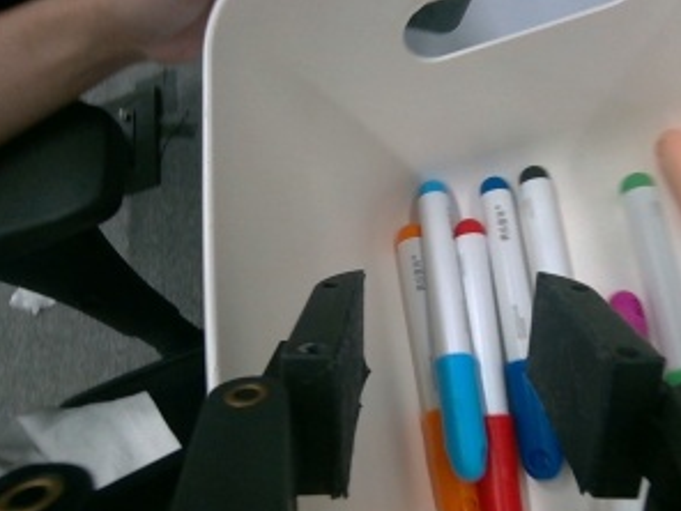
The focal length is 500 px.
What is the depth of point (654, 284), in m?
0.206
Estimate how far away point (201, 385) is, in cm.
37.9
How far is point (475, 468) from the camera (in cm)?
18.8
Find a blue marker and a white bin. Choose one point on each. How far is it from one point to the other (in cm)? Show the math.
Blue marker: pixel (456, 364), depth ≈ 20.4 cm
White bin: pixel (343, 118), depth ≈ 18.8 cm
Gap in the image plane ≈ 10.5 cm
Depth gap = 20.4 − 18.8 = 1.6 cm
Total distance = √(gap in the image plane² + depth gap²) = √(10.5² + 1.6²) = 10.6 cm
